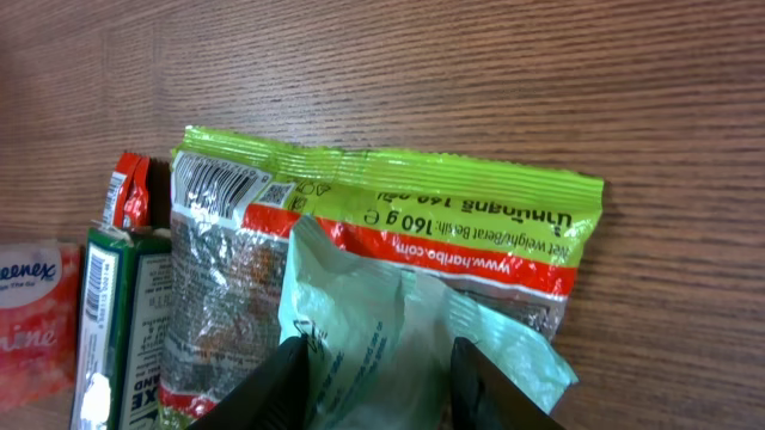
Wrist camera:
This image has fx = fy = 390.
Query: Relative to the gripper's current aim, how far over and up or down is the crinkled mint-green packet, in cm? Round it.
Result: right 0 cm; up 1 cm
Query: What's the depth of the crinkled mint-green packet in this frame, in cm? Round it.
Result: 9 cm
